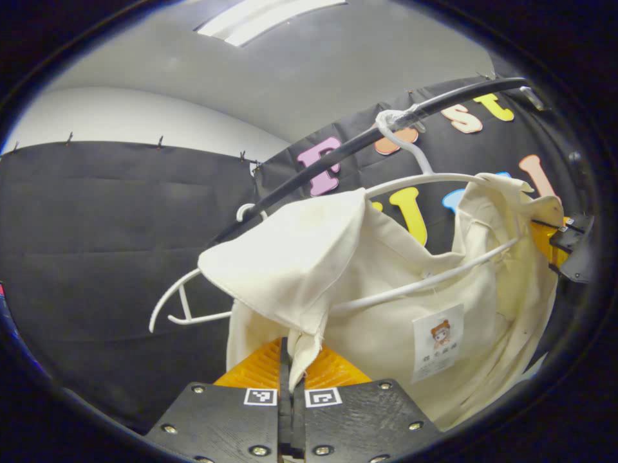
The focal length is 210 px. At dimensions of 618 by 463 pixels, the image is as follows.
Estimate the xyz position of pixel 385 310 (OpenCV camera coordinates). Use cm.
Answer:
(6.9, 7.9, 16.2)

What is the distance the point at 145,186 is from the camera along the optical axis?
73.7 cm

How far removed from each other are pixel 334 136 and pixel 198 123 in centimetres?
146.2

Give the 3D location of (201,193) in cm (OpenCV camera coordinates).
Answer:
(-57.9, -23.4, 98.7)

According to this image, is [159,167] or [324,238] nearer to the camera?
[324,238]

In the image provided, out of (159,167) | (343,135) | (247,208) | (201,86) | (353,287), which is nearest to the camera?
(353,287)

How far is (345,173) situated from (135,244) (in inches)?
43.07

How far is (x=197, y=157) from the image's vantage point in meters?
1.05

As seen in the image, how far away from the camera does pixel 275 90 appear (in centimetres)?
189.0

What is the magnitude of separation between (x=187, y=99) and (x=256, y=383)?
8.929ft

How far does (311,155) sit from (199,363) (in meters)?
1.37

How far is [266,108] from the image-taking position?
7.180 ft

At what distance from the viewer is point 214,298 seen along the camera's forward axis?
826mm

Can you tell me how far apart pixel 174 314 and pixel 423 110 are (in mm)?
996

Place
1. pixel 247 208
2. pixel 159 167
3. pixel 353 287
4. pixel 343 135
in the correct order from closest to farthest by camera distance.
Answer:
pixel 353 287 < pixel 247 208 < pixel 159 167 < pixel 343 135

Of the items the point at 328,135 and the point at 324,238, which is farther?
the point at 328,135

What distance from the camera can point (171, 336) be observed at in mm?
596

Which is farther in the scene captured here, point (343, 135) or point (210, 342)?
point (343, 135)

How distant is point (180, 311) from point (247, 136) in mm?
2255

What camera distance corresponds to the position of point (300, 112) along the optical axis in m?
2.35

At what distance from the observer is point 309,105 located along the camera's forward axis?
2234 millimetres

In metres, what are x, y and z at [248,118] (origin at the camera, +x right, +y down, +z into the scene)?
(-0.780, -1.749, 2.295)

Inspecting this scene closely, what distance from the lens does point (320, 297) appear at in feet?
0.42
